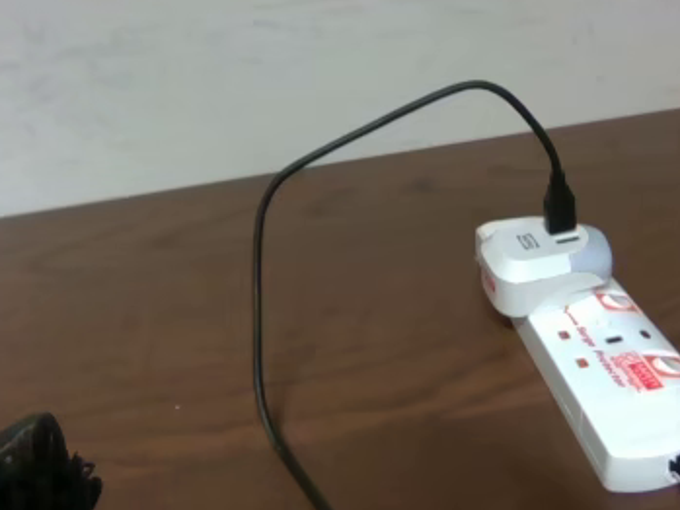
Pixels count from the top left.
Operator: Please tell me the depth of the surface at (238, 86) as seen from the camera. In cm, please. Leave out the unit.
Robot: 57.4
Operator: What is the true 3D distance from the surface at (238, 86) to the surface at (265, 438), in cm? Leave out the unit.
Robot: 34.9
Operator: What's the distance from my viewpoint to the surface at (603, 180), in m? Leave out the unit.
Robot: 0.513
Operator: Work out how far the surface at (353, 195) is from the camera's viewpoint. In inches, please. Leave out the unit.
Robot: 21.8
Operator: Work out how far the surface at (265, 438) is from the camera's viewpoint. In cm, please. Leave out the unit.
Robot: 33.3
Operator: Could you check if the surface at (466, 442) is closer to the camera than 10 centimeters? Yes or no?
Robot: no
